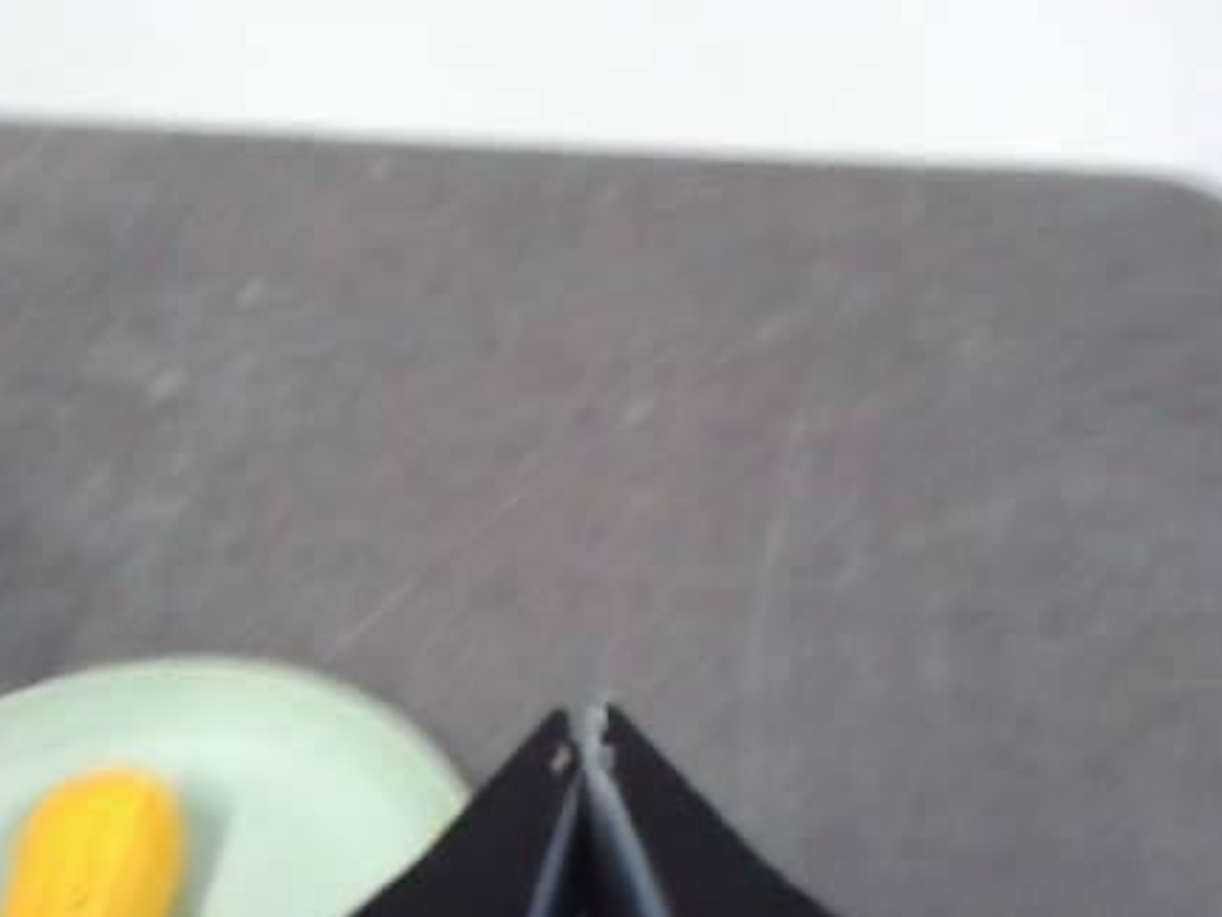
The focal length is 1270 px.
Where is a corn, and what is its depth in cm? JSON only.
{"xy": [89, 873], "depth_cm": 32.4}
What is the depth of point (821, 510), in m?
0.52
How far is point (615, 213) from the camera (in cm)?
71.8
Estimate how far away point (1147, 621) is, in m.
0.47
